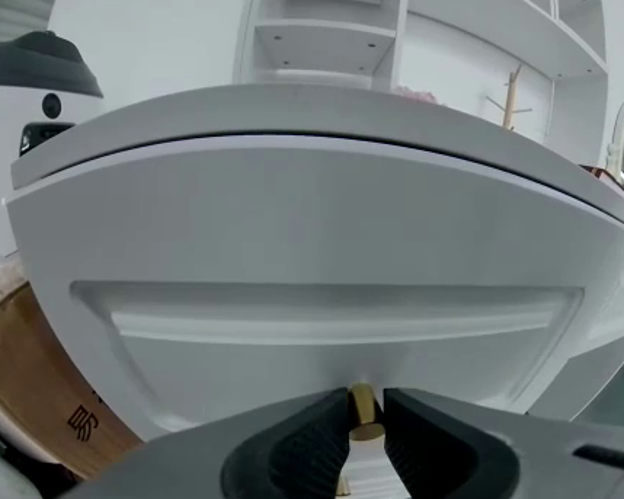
Please report the distance between the lens and pixel <218, 397>.
=> 10.1 centimeters.
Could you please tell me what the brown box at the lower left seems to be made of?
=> Cardboard
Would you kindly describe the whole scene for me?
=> A gripper with dark fingers is at a gold-coloured knob on the front of a white piece of furniture, which looks curved through the wide-angle lens. White shelves stand above and behind it, with a small wooden stand on the right. A brown box with a dark printed character is at the lower left, and a white object with a dark grey top is at the upper left.
What's the z-distance of the small brass knob at <364, 403> from the camera?
=> 8.4 centimeters.
Find the distance between pixel <400, 373> and the small brass knob at <364, 403>.
=> 2.4 centimeters.
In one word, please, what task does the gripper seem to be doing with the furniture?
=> Opening
how far is pixel <358, 207> from pixel <234, 329> in real life
=> 6.9 centimeters.
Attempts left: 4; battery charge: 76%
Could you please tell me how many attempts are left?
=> 4 attempts
